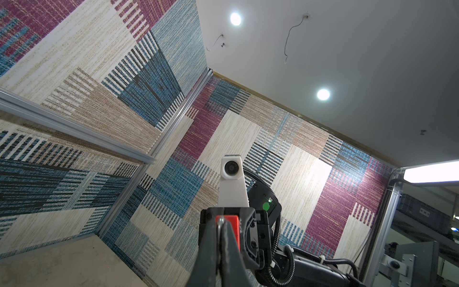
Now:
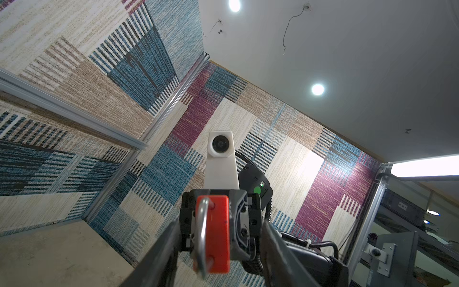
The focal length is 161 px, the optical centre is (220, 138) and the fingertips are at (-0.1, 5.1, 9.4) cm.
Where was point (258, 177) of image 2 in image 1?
[266, 193]
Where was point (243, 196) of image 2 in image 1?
[252, 213]
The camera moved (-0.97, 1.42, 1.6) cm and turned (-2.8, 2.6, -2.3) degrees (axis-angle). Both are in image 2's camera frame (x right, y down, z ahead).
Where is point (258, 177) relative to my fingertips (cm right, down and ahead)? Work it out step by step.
In image 1: (266, 193)
Lens distortion: small
With the camera's turn undone = (266, 193) rotated by (2.8, -2.6, 2.3) degrees = (256, 185)
Shift in y = 185 − 177 = 8 px, too small to triangulate
Depth by eye ≈ 28.6 cm
Right of the camera ≈ 6.8 cm
Down from the camera ≈ 6.4 cm
From the fingertips = (right, down, depth) − fingertips = (6.8, 6.4, 28.6) − (-0.1, 5.1, 9.4) = (6.9, 1.3, 19.2) cm
Between the fingers? no
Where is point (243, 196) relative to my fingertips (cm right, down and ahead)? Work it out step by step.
In image 1: (252, 213)
Lens distortion: small
With the camera's turn undone = (252, 213) rotated by (2.8, -2.6, 2.3) degrees = (241, 204)
Shift in y = 204 − 196 = 8 px, too small to triangulate
Depth by eye ≈ 17.7 cm
Right of the camera ≈ 2.6 cm
Down from the camera ≈ 5.9 cm
From the fingertips = (right, down, depth) − fingertips = (2.6, 5.9, 17.7) − (-0.1, 5.1, 9.4) = (2.7, 0.8, 8.3) cm
Between the fingers? no
